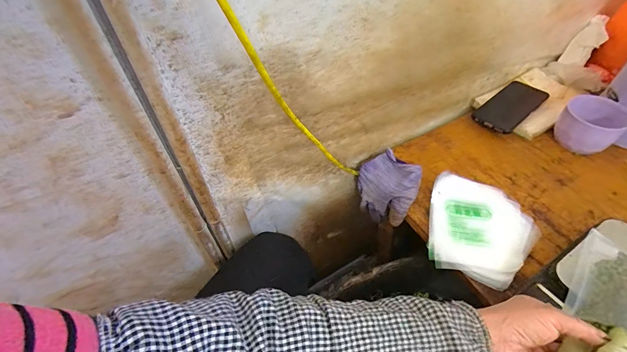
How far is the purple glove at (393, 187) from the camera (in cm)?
54.4
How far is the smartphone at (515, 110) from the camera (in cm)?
62.0
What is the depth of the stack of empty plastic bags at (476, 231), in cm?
45.1
